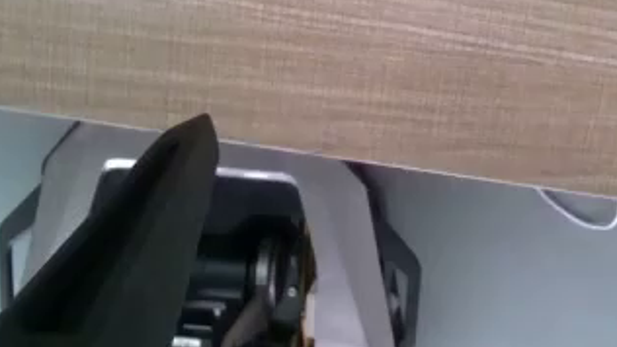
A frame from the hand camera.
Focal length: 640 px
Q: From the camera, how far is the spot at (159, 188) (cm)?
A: 10.4 centimeters.
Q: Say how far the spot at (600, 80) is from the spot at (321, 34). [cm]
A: 13.5 centimeters.
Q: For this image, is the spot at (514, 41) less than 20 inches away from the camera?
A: Yes.
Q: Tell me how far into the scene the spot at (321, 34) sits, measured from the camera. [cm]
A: 30.5 centimeters.
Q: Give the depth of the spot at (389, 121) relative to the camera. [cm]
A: 30.6 centimeters.
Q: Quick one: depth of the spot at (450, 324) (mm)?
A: 1132 millimeters.
